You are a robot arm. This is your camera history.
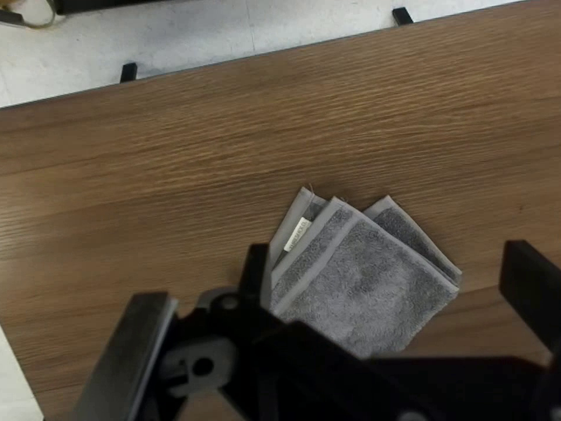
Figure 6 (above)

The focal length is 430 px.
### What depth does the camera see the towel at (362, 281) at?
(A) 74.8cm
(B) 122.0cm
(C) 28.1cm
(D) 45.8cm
D

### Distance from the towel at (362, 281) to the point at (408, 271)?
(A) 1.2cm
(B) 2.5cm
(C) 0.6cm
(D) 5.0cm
D

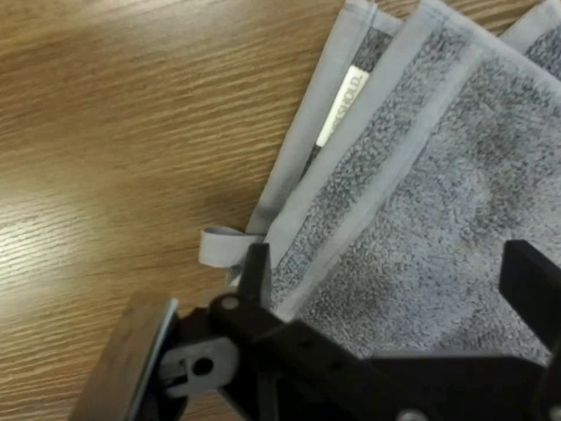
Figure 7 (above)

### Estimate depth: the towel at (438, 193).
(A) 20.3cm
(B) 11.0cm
A

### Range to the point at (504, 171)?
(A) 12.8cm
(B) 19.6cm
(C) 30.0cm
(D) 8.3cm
B

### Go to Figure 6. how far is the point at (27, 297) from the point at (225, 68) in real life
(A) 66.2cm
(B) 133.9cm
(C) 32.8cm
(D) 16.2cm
C

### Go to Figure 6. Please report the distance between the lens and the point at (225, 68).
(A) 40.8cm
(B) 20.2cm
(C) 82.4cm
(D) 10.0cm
A

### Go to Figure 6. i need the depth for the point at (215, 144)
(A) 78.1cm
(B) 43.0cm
B

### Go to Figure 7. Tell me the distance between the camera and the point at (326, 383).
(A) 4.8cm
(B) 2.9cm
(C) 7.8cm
C

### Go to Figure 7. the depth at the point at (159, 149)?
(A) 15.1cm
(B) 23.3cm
B

